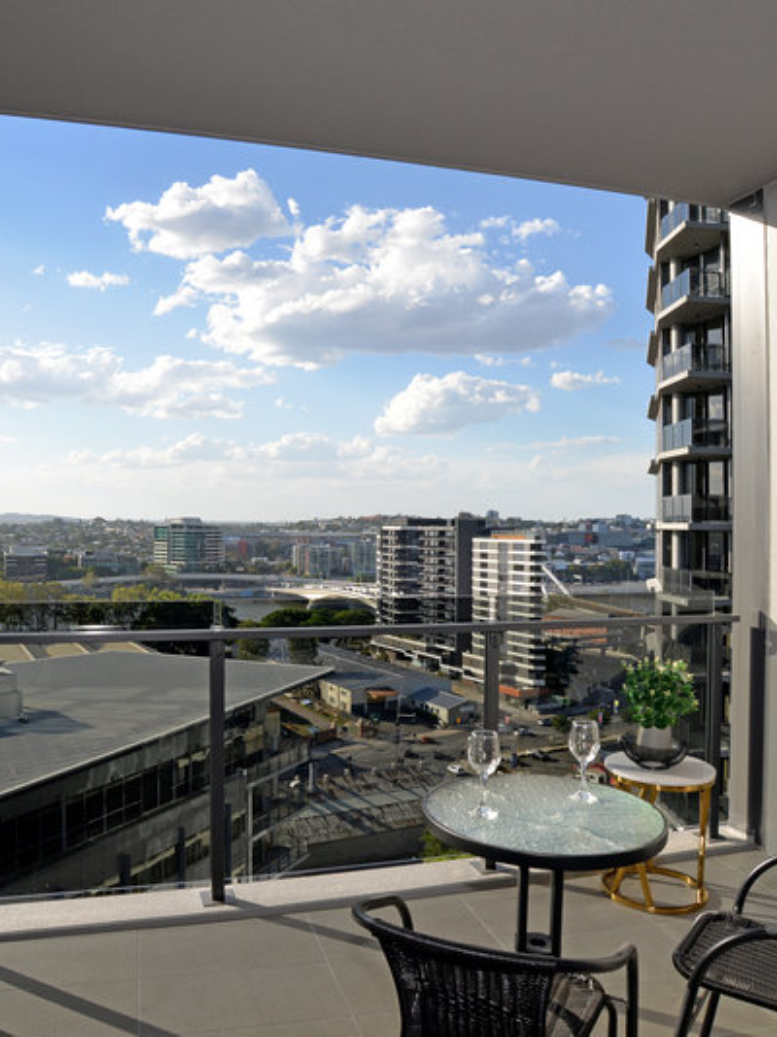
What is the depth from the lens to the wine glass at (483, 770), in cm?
209.7
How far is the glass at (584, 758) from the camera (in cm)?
222.5
